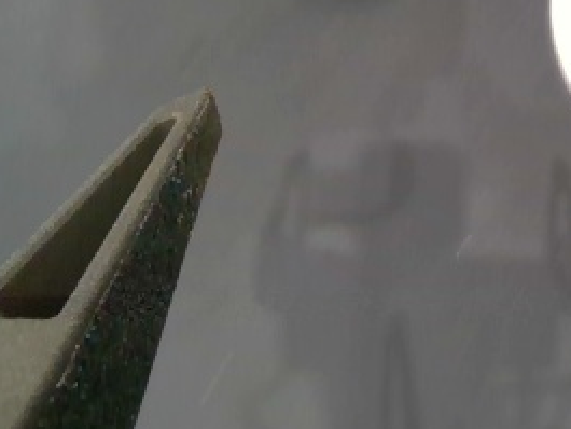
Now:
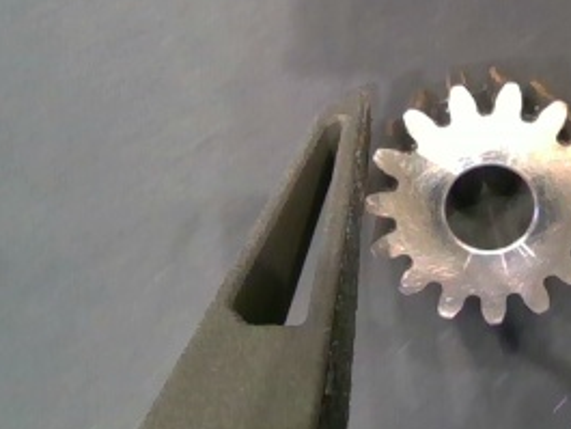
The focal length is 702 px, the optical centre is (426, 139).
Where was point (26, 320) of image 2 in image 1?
[95, 138]
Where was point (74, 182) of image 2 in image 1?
[113, 49]
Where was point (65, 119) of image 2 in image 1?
[104, 16]
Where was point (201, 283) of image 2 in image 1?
[192, 91]
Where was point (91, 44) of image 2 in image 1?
out of view
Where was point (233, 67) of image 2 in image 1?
out of view
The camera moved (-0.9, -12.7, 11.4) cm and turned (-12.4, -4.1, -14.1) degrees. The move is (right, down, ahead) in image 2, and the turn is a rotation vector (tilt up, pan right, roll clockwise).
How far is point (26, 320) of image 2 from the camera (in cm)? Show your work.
In image 1: (95, 138)
Lens distortion: small
Without the rotation = (95, 138) rotated by (12.4, 4.1, 14.1) degrees = (172, -89)
Disparity in y = -89 - 320 = -409 px
Pixels from centre = -89 - 139 = -228 px
Depth = (focal length * move down - pixels from centre * move ahead) / disparity = (702 * (-12.7) - (-228) * 11.4) / (-409) = (-8915.4 - (-2599.2)) / (-409) = -6316.2 / (-409) = 15.4 cm
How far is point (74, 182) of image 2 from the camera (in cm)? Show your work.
In image 1: (113, 49)
Lens distortion: small
Without the rotation = (113, 49) rotated by (12.4, 4.1, 14.1) degrees = (204, -178)
Disparity in y = -178 - 182 = -360 px
Pixels from centre = -178 - 139 = -317 px
Depth = (focal length * move down - pixels from centre * move ahead) / disparity = (702 * (-12.7) - (-317) * 11.4) / (-360) = (-8915.4 - (-3613.8)) / (-360) = -5301.6 / (-360) = 14.7 cm
